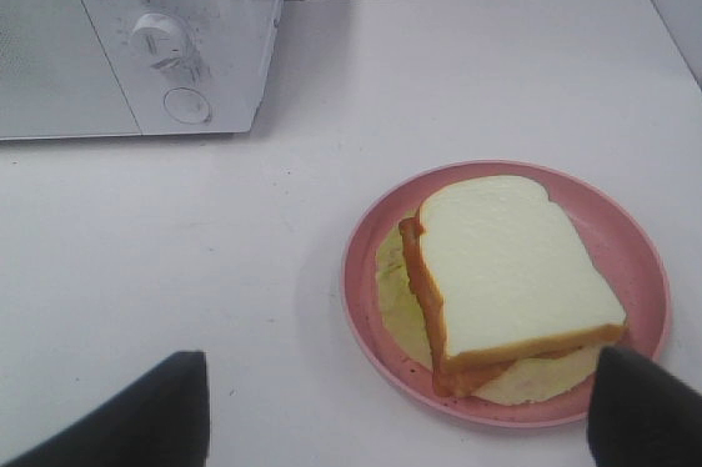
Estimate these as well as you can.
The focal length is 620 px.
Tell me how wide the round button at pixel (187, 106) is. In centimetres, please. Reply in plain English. The span of the round button at pixel (187, 106) from edge to edge is 3.6 centimeters.
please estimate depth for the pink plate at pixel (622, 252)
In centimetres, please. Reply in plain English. From where the picture was taken, the pink plate at pixel (622, 252) is about 43.3 centimeters away.
